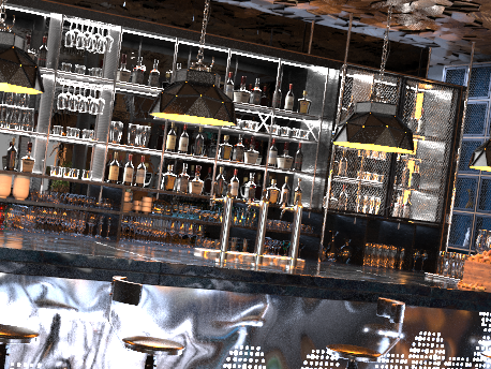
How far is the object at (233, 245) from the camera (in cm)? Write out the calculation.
Opposite edges: (216, 243), (248, 245)
True size ≈ 31.3 cm
Size in the image = √((248 - 216)² + (245 - 243)²) = 32 px
Focal length ≈ 950 px
Depth = focal length · true size / size in the image = 950 · 31.3 / 32 = 929.2 cm
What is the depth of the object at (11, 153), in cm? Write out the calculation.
Opposite edges: (12, 140), (7, 170)
True size ≈ 27.0 cm
Size in the image = √((12 - 7)² + (170 - 140)²) = 30 px
Depth = focal length · true size / size in the image = 950 · 27.0 / 30 = 855.0 cm
